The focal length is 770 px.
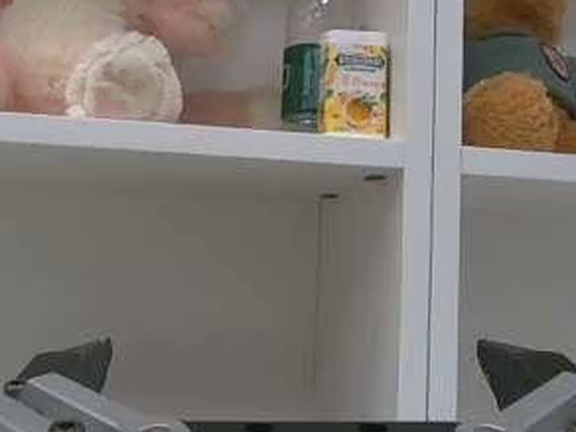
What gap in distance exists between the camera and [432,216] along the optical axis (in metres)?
0.491

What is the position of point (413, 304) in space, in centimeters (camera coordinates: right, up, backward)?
(7.7, -5.5, -48.5)

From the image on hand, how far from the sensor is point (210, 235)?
70.3 centimetres

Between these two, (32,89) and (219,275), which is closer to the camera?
(32,89)

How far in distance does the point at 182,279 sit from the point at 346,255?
0.524 ft

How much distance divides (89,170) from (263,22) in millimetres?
253

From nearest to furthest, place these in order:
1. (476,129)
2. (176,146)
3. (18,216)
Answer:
(176,146), (476,129), (18,216)

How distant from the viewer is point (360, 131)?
1.702ft

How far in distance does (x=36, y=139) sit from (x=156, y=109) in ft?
0.256

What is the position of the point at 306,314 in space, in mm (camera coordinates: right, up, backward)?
(17, -90, -715)

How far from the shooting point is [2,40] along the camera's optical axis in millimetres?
555

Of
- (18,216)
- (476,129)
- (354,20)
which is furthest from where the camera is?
(18,216)

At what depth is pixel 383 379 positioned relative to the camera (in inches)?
20.11

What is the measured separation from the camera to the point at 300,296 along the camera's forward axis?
0.715 meters

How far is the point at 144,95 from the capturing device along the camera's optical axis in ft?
1.572

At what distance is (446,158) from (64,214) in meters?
0.354

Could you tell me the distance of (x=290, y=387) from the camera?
708mm

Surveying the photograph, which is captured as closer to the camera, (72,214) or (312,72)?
(312,72)

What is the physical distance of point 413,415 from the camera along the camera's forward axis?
0.479m

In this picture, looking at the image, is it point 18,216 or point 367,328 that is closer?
point 367,328

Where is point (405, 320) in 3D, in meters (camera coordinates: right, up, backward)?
(0.072, -0.064, -0.484)

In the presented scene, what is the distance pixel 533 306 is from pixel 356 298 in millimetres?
253

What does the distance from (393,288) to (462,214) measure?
270 mm
